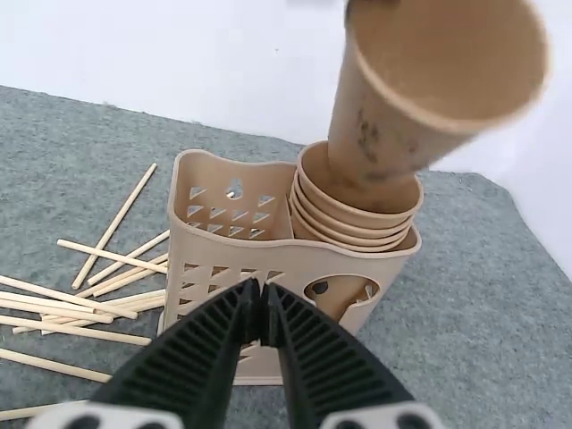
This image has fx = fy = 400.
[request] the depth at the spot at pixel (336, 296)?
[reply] The spot at pixel (336, 296) sits about 10.0 in away.
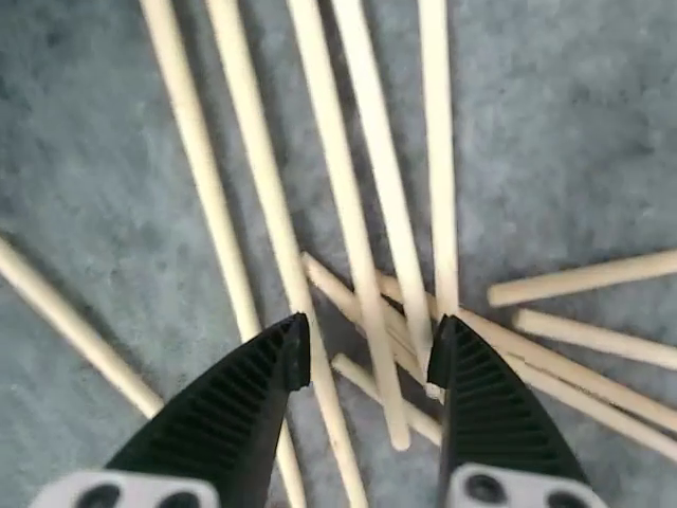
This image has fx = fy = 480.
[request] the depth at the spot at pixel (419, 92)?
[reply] The spot at pixel (419, 92) sits about 4.2 in away.
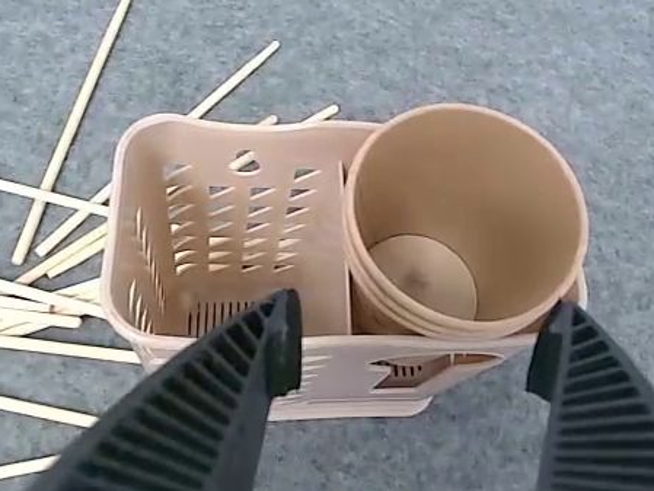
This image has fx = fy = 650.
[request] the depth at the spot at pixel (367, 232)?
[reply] The spot at pixel (367, 232) sits about 9.7 in away.
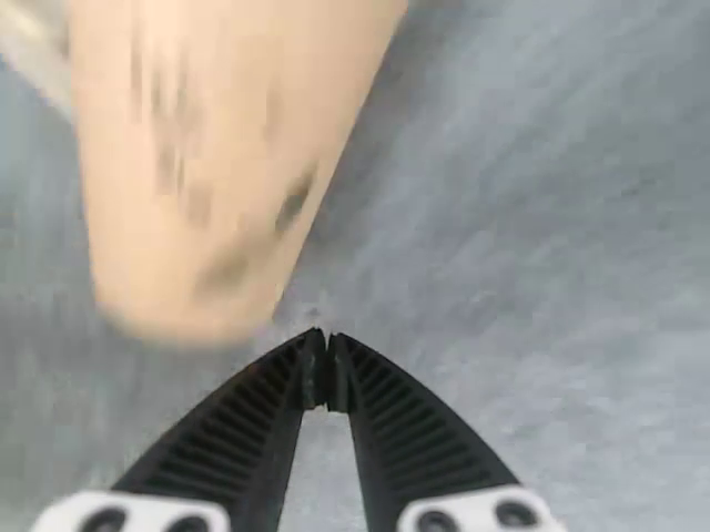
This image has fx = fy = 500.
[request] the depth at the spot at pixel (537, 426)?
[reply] The spot at pixel (537, 426) sits about 8.3 in away.
